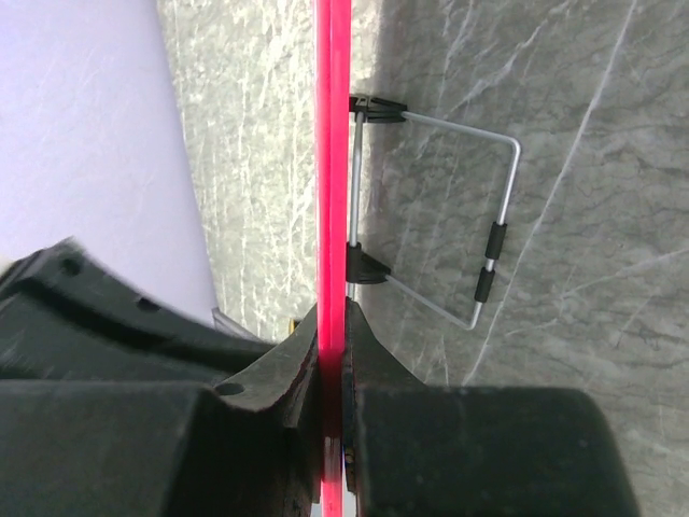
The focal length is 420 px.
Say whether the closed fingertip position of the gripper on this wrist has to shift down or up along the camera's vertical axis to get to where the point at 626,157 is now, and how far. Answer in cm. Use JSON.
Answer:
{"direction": "up", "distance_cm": 7.1}

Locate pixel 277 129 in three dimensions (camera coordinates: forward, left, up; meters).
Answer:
(0.497, 0.089, 0.149)

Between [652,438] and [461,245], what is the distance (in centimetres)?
17.2

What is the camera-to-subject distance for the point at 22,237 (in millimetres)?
665

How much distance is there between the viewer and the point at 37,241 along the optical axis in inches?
26.65

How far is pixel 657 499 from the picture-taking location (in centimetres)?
26.2

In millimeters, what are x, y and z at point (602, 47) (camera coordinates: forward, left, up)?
(220, -131, 110)

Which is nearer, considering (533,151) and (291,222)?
(533,151)

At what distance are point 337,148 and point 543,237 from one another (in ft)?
0.758

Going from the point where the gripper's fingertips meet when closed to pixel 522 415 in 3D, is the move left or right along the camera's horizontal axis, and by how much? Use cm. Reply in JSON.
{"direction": "right", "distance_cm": 1.8}

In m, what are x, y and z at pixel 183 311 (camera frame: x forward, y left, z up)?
(0.844, 0.340, -0.111)

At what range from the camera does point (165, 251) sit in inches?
31.41

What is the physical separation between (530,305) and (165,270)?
0.703 meters

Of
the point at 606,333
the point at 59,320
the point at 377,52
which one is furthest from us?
the point at 377,52

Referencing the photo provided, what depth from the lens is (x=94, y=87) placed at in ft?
2.242

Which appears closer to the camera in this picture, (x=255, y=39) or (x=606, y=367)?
(x=606, y=367)

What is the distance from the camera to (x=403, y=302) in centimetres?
40.0

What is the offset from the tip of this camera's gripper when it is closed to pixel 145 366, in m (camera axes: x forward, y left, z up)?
(0.011, 0.074, -0.024)

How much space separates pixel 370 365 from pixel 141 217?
0.782 metres

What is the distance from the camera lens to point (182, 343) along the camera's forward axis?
0.173 meters

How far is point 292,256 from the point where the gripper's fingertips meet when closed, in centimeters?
40.8

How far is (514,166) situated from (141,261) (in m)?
0.708

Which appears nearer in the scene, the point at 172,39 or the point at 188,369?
the point at 188,369

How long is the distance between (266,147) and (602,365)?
1.403 ft

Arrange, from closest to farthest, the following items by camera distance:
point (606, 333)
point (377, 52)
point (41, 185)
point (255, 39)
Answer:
point (606, 333) → point (377, 52) → point (255, 39) → point (41, 185)

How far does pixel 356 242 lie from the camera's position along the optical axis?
420mm

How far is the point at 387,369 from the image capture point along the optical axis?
85mm
